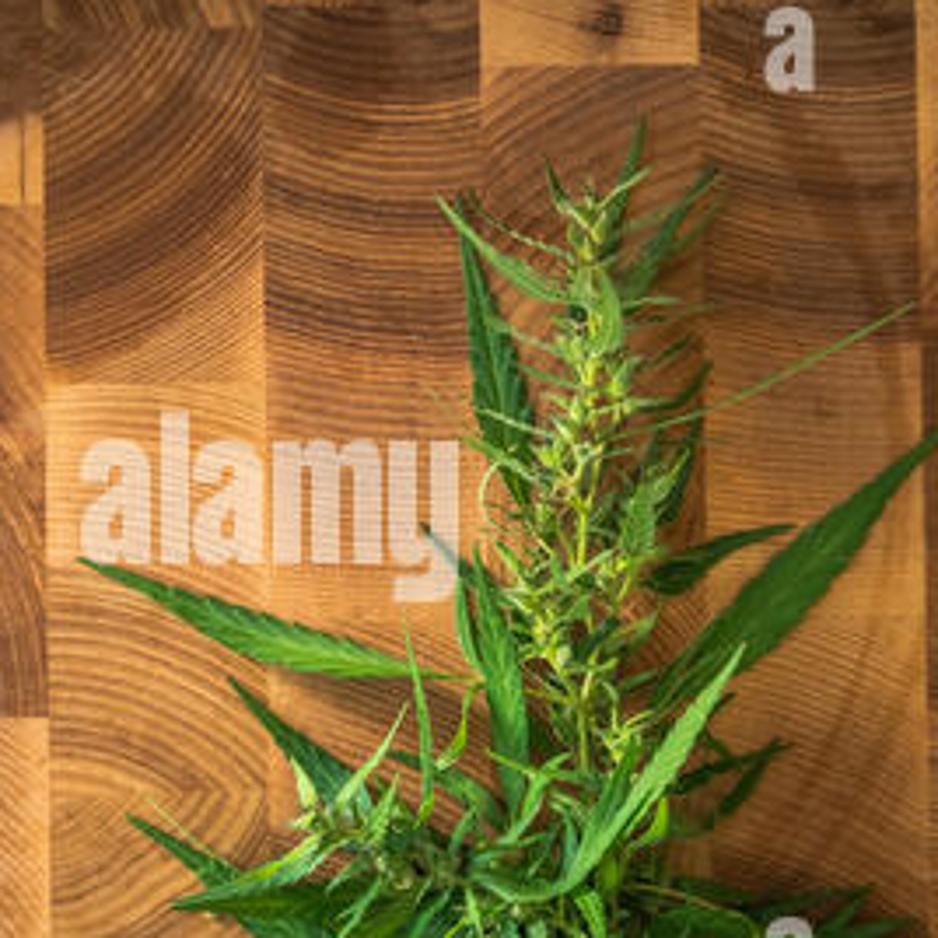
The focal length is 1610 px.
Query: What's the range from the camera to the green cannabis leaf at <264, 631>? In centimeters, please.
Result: 29.0 cm
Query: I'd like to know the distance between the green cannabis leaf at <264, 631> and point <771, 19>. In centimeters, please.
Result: 15.2 cm
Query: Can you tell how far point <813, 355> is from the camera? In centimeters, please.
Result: 30.6 cm
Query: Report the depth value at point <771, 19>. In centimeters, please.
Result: 30.6 cm
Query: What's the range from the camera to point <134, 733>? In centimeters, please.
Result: 31.1 cm
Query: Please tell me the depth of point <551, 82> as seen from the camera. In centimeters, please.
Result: 30.7 cm
